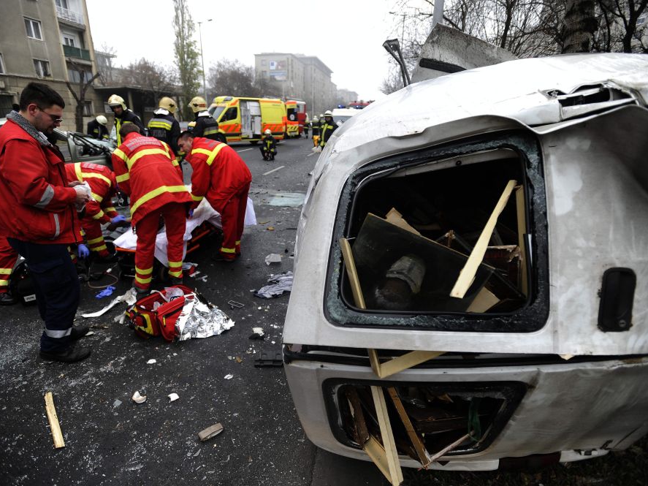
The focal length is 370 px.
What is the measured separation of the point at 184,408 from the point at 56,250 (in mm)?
1488

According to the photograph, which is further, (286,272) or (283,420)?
(286,272)

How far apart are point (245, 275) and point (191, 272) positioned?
62 cm

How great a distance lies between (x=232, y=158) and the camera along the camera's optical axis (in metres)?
4.30

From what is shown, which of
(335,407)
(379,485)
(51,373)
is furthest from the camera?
(51,373)

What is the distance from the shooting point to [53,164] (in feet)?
8.66

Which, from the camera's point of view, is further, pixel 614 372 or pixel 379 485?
pixel 379 485

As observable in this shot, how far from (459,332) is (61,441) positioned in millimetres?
2354

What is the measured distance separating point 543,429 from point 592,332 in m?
0.44

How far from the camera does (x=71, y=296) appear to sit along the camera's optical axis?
9.12 feet

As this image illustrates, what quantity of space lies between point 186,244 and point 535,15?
28.9 ft

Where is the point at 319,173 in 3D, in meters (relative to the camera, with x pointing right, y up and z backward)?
(-0.03, 0.40, -2.14)

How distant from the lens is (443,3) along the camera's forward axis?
25.4 feet

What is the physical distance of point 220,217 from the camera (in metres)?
4.69

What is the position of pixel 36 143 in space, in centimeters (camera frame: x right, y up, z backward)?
(-198, 68, -248)

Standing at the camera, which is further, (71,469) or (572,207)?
(71,469)

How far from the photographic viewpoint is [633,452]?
2.02 metres

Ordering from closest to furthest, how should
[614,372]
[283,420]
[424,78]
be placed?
[614,372], [283,420], [424,78]

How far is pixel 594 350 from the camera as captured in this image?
1.24 meters

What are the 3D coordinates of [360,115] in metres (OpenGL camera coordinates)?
(0.27, 0.95, -2.77)

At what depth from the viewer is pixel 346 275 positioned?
5.09 feet

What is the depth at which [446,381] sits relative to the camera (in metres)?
1.35

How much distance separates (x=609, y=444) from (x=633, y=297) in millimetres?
742
